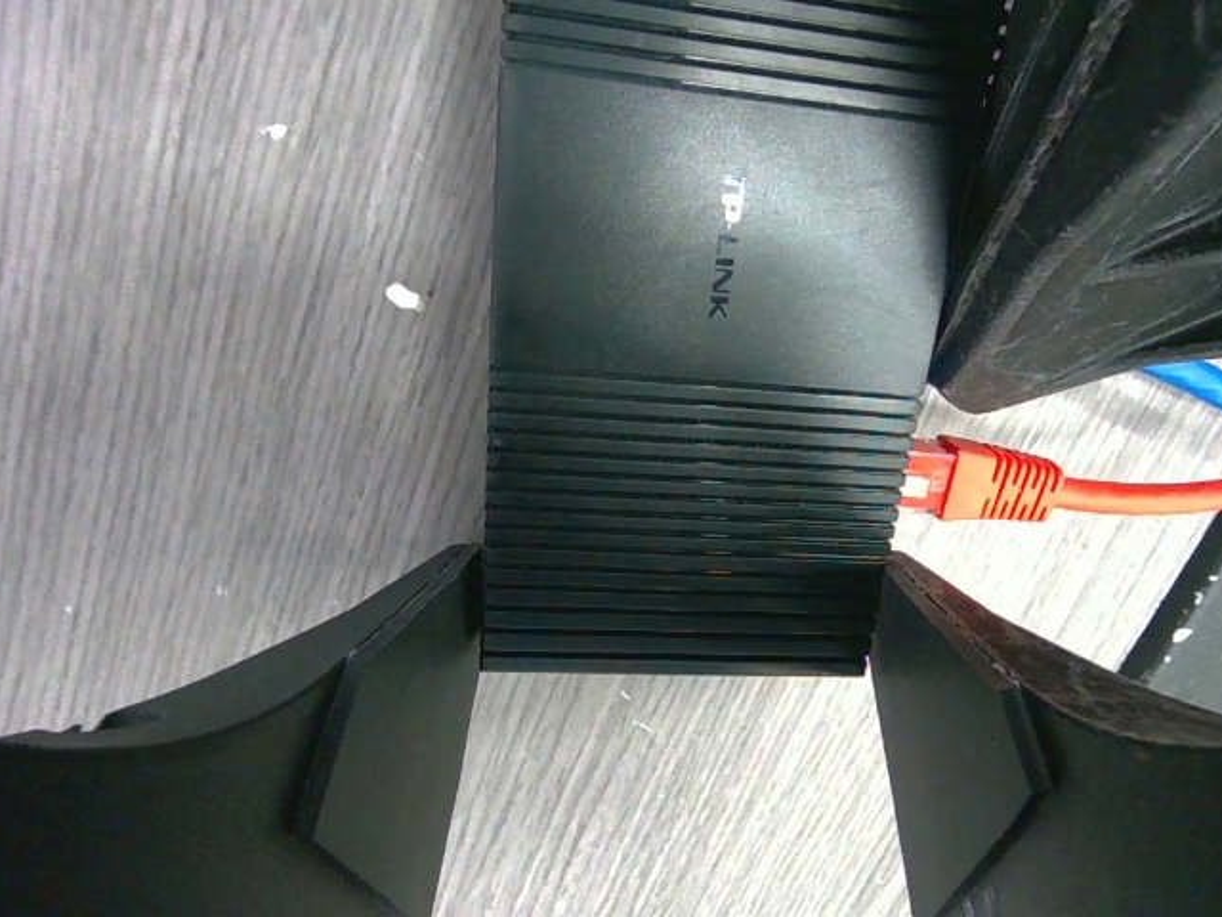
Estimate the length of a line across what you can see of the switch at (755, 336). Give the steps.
Actual size ≈ 6.5 cm
Edge pixels: (492, 327), (935, 343)
Apparent size = √((935 - 492)² + (343 - 327)²) = 443 px
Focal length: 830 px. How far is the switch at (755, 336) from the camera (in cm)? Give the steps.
Depth = focal length × actual size / apparent size = 830 × 6.5 / 443 = 12.2 cm
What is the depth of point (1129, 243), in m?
0.098
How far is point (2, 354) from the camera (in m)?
0.121
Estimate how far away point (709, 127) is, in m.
0.109
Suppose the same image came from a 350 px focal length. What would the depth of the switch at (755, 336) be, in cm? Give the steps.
Depth = focal length × actual size / apparent size = 350 × 6.5 / 443 = 5.1 cm
